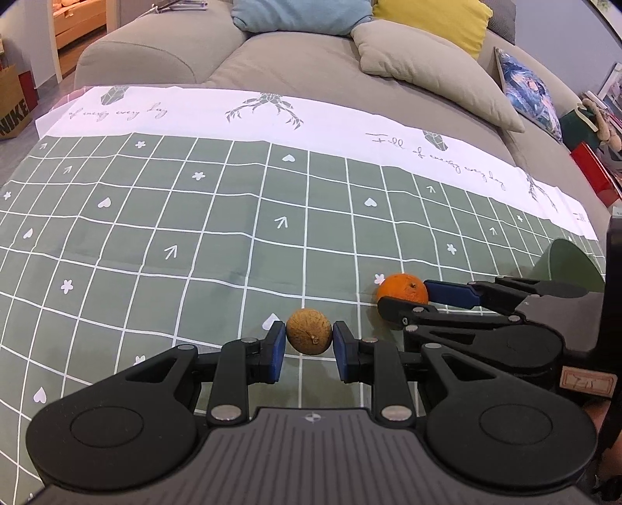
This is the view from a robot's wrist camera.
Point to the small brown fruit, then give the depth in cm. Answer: [309, 336], 14.7 centimeters
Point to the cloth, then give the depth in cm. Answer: [194, 241], 24.0 centimeters
